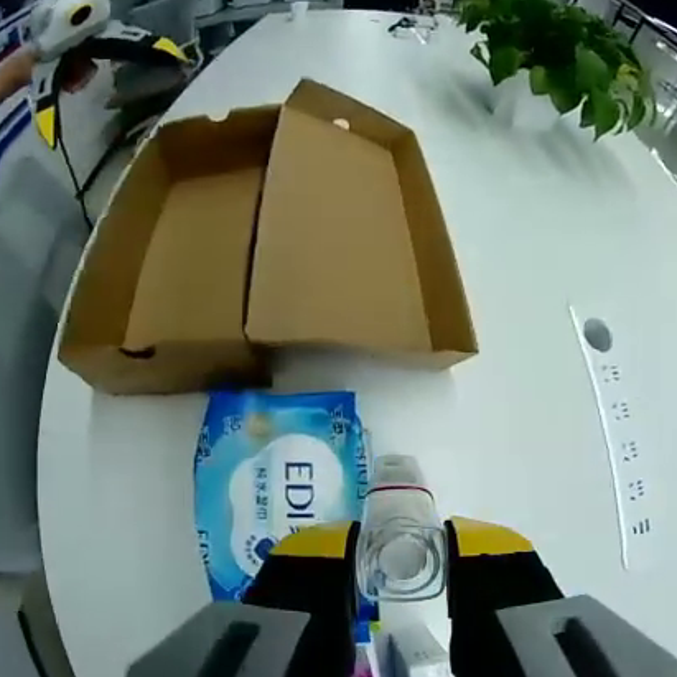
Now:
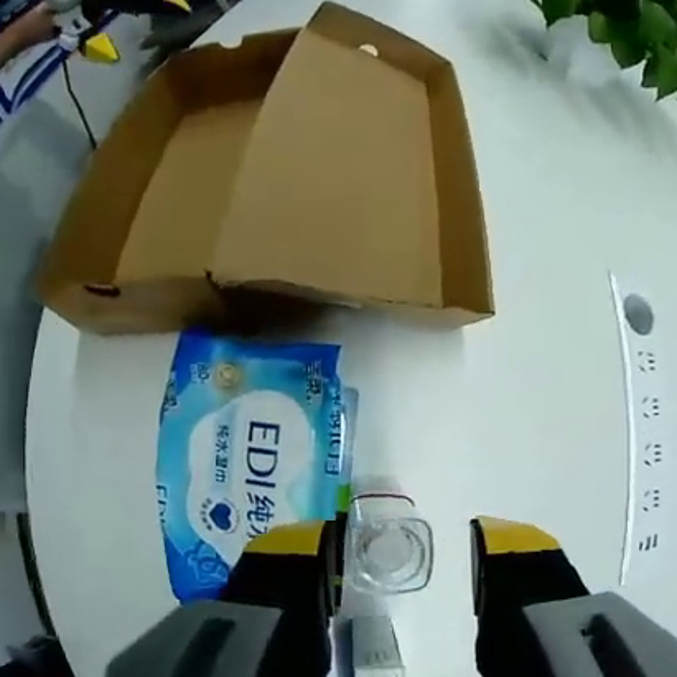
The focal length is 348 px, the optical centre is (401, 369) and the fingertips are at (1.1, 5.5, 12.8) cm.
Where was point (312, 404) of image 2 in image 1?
[337, 443]
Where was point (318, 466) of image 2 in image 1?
[350, 494]
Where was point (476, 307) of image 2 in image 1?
[461, 347]
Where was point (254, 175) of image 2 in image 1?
[271, 249]
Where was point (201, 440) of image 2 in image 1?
[241, 484]
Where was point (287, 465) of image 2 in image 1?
[322, 496]
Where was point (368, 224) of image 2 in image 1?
[366, 285]
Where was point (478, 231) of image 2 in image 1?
[455, 282]
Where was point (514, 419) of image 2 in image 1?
[505, 438]
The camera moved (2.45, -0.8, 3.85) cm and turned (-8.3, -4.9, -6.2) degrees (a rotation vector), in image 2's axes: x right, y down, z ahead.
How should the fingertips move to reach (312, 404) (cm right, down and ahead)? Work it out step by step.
Same point in image 1: (337, 443)
Lens distortion: small
Corrected for the turn = (337, 443) rotated by (8.3, 4.9, 6.2) degrees = (364, 386)
Shift in x = 364 - 312 = 52 px
Pixels from centre = 364 - 401 = -37 px
Depth = (focal length * move right - pixels from centre * move ahead) / shift = (348 * 2.45 - (-37) * 3.85) / 52 = (852.6 - (-142.45)) / 52 = 995.05 / 52 = 19.1 cm
Right of the camera ≈ -5.1 cm
Down from the camera ≈ 2.0 cm
Offset = (right, down, depth) - fingertips = (-5.1, 2.0, 19.1) - (1.1, 5.5, 12.8) = (-6.2, -3.5, 6.3) cm
Would the fingertips close on that exact spot? no
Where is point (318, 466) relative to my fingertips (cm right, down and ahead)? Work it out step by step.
Same point in image 1: (350, 494)
Lens distortion: small
Corrected for the turn = (350, 494) rotated by (8.3, 4.9, 6.2) degrees = (372, 434)
Shift in x = 372 - 318 = 54 px
Pixels from centre = 372 - 401 = -29 px
Depth = (focal length * move right - pixels from centre * move ahead) / shift = (348 * 2.45 - (-29) * 3.85) / 54 = (852.6 - (-111.65)) / 54 = 964.25 / 54 = 17.9 cm
Right of the camera ≈ -4.5 cm
Down from the camera ≈ 5.3 cm
Offset = (right, down, depth) - fingertips = (-4.5, 5.3, 17.9) - (1.1, 5.5, 12.8) = (-5.6, -0.2, 5.1) cm
Would the fingertips close on that exact spot? no
